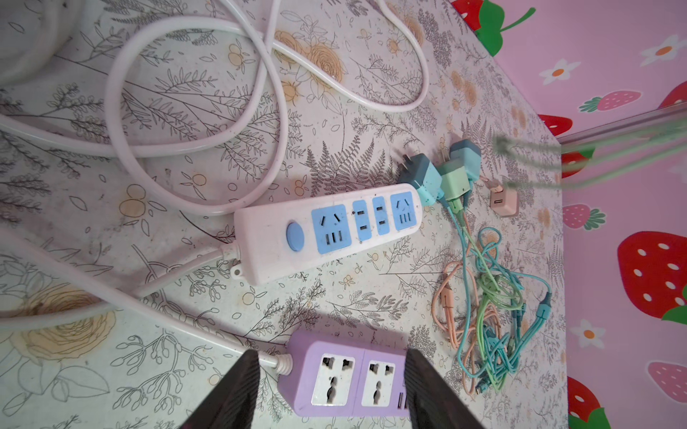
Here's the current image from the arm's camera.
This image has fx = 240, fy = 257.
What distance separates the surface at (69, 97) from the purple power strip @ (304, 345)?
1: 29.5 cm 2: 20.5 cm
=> 2
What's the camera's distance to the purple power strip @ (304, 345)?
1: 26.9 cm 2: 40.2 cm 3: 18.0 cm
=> 3
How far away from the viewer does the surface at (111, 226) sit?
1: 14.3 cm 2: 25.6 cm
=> 1
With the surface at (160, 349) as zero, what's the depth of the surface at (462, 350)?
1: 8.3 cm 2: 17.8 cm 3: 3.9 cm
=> 2
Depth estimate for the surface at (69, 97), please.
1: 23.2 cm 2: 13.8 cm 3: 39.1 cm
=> 2
